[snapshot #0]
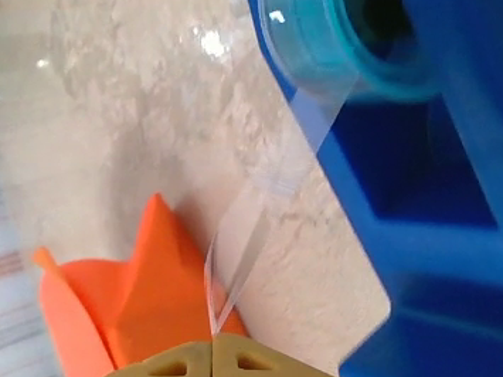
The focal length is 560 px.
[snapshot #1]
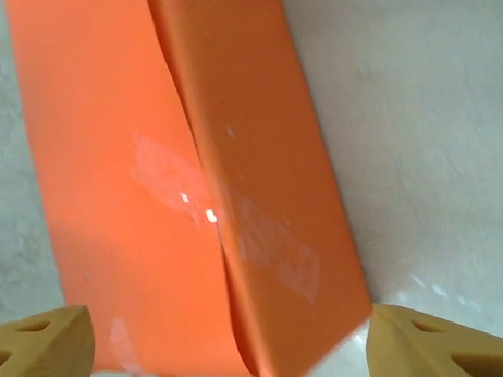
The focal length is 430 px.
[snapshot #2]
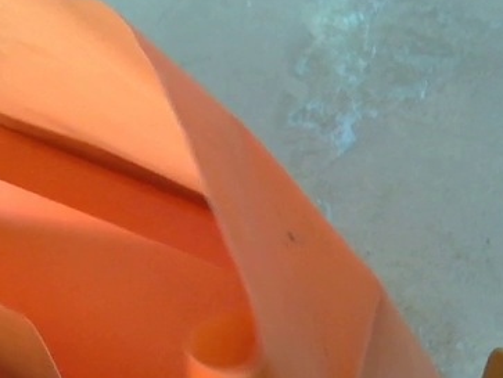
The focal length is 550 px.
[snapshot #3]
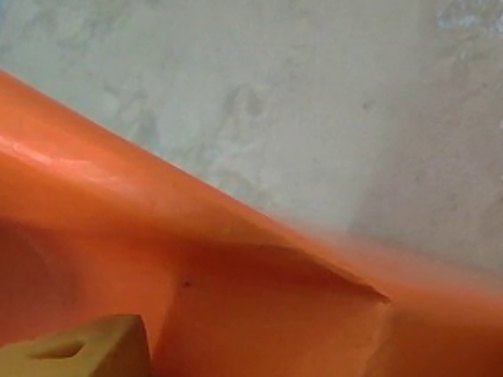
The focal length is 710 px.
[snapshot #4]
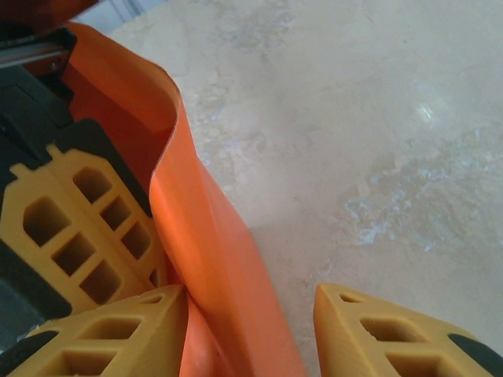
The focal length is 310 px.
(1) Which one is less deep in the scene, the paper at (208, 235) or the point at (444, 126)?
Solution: the paper at (208, 235)
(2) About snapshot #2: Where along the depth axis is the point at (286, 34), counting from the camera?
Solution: 32.4 centimeters
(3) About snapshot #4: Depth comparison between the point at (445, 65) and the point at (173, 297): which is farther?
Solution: the point at (445, 65)
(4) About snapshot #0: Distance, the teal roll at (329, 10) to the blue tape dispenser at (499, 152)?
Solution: 3.6 centimeters
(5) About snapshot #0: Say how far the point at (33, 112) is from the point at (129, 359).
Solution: 37.1 centimeters
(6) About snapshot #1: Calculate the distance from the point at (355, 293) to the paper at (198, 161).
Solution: 8.6 centimeters
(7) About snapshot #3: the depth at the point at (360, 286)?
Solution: 7.8 centimeters
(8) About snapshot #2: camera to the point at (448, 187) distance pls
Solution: 25.0 centimeters
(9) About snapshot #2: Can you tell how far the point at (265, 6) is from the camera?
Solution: 34.0 centimeters
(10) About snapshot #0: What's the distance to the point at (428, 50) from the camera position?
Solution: 9.1 centimeters
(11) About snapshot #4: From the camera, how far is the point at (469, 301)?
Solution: 20.8 centimeters
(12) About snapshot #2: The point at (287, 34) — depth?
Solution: 32.4 centimeters
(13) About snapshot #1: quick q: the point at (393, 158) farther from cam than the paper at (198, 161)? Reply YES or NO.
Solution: YES
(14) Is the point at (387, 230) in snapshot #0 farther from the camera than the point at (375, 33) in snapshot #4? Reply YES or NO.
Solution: NO
